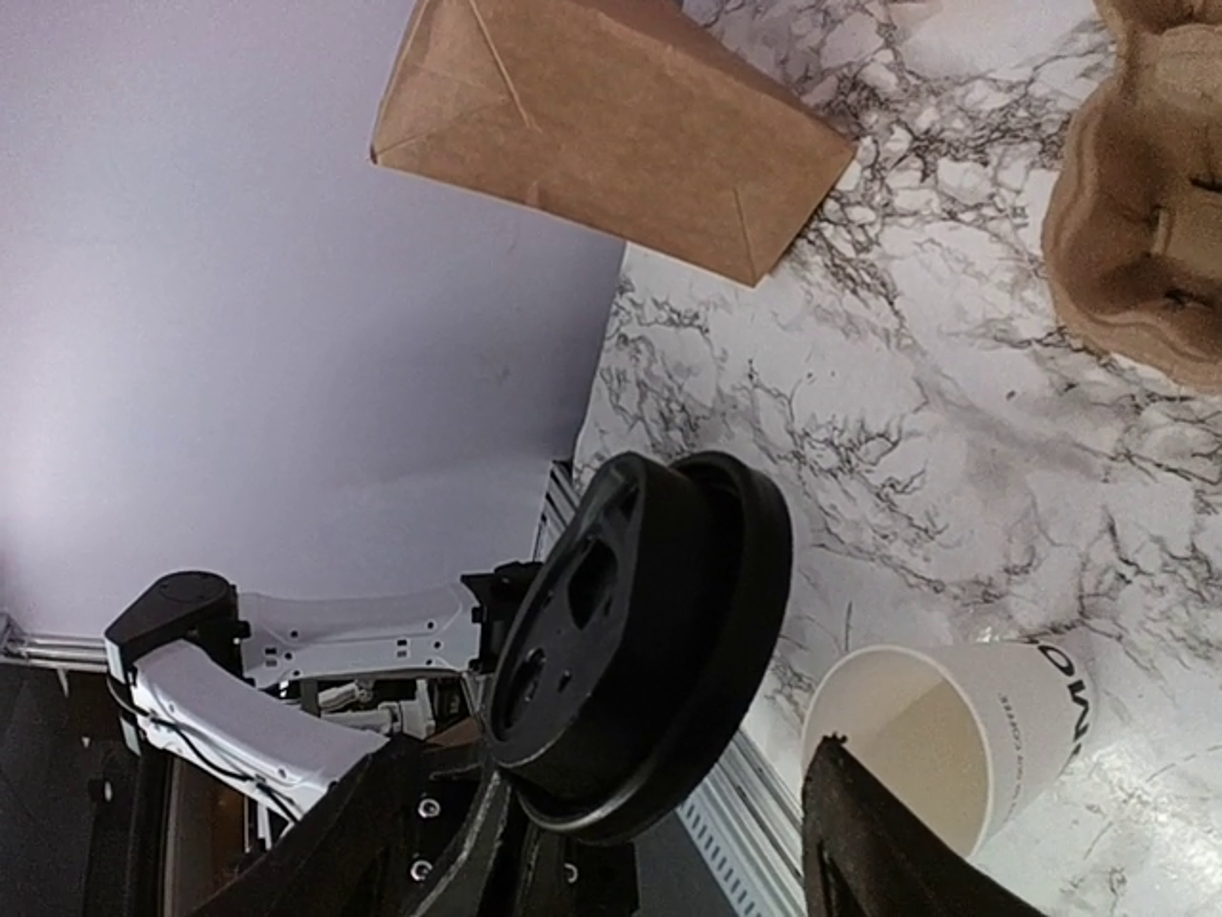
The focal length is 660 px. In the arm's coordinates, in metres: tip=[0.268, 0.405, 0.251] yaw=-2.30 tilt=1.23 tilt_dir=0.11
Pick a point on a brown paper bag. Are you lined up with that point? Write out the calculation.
Brown paper bag: at (596, 113)
Going straight down, the gripper lands at: (641, 781)
Gap right in the picture ~ -0.144 m
Gap up in the picture ~ 0.269 m
Picture right, in the arm's axes = (cos(yaw), sin(yaw)) = (cos(-2.30), sin(-2.30)) = (-0.666, -0.746)
Picture up, in the arm's axes = (-sin(yaw), cos(yaw)) = (0.746, -0.666)
Move = gap right * picture right + gap up * picture up = -0.144 * (-0.666, -0.746) + 0.269 * (0.746, -0.666) = (0.297, -0.072) m
Goal = tip + move = (0.268, 0.405) + (0.297, -0.072) = (0.565, 0.333) m
Distance to move = sqrt(0.297**2 + (-0.072)**2) = 0.306 m
Lined up (within 0.02 m)? 0.306 >= 0.02, so no
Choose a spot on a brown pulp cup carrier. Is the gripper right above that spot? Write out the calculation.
Brown pulp cup carrier: at (1135, 214)
Going straight down, the gripper lands at: (641, 781)
Gap right in the picture ~ 0.039 m
Gap up in the picture ~ 0.154 m
Picture right, in the arm's axes = (cos(yaw), sin(yaw)) = (cos(-2.30), sin(-2.30)) = (-0.666, -0.746)
Picture up, in the arm's axes = (-sin(yaw), cos(yaw)) = (0.746, -0.666)
Move = gap right * picture right + gap up * picture up = 0.039 * (-0.666, -0.746) + 0.154 * (0.746, -0.666) = (0.089, -0.132) m
Goal = tip + move = (0.268, 0.405) + (0.089, -0.132) = (0.357, 0.273) m
Distance to move = sqrt(0.089**2 + (-0.132)**2) = 0.159 m
Lined up (within 0.02 m)? 0.159 >= 0.02, so no
